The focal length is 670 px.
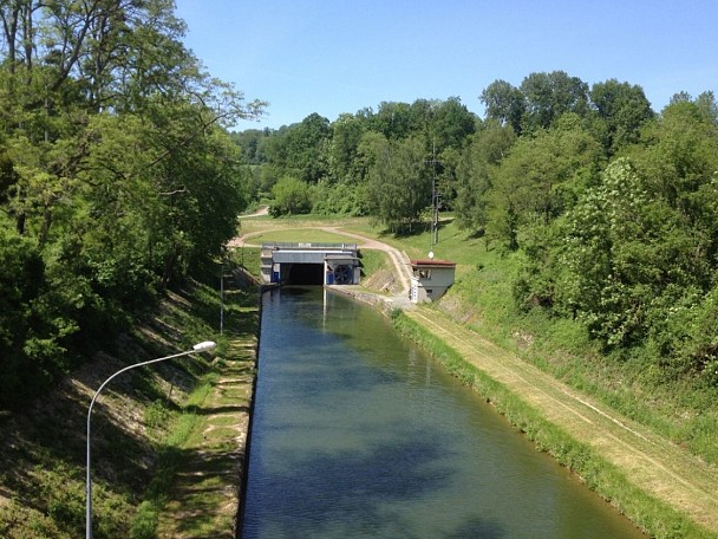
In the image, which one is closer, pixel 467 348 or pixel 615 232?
pixel 615 232

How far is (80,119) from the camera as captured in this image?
2422 cm

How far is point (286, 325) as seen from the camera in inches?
2042

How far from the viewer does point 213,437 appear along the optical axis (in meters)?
24.5

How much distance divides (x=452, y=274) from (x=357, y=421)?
27.6m

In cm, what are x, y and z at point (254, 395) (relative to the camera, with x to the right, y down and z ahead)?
(-507, 610, 3248)

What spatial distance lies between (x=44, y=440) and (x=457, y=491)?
12.9 metres

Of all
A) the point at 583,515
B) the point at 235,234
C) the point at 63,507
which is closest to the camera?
the point at 63,507

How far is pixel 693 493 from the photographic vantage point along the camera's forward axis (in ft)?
66.6

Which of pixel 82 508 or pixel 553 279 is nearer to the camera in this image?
pixel 82 508

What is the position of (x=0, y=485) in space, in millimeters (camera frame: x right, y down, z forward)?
(-8489, 5105, 15724)

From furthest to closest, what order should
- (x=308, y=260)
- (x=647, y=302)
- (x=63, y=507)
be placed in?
1. (x=308, y=260)
2. (x=647, y=302)
3. (x=63, y=507)

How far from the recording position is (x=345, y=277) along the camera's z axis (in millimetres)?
73605

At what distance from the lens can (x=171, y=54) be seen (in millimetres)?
27507

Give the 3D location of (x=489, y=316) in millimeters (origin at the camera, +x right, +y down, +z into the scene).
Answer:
(8593, 3077, 44502)

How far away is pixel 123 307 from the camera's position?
108ft

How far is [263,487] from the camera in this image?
22268mm

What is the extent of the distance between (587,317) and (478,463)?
1091cm

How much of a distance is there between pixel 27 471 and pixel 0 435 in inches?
51.1

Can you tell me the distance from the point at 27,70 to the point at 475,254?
164ft

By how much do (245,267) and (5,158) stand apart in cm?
5382

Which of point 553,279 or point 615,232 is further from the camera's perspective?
point 553,279

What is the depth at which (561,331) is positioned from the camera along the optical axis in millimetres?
36136
